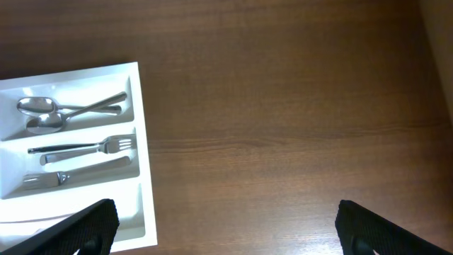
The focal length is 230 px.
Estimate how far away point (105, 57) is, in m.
0.495
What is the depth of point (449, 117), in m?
0.510
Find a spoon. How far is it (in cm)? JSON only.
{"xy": [46, 124], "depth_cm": 44.4}
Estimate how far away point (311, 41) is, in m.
0.528
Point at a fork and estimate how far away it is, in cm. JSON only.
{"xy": [115, 144], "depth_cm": 45.2}
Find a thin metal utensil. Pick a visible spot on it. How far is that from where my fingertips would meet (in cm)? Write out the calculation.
Where the fingertips would meet: at (223, 211), depth ≈ 9.5 cm
Thin metal utensil: at (47, 180), depth ≈ 44.0 cm
Forward = object depth - fingertip depth = 44.0 - 9.5 = 34.5 cm
Right of the fingertips ≈ -34.2 cm
Down from the fingertips ≈ 6.9 cm
Total distance = √(forward² + right² + down²) = √(34.5² + (-34.2)² + 6.9²) = 49.1 cm
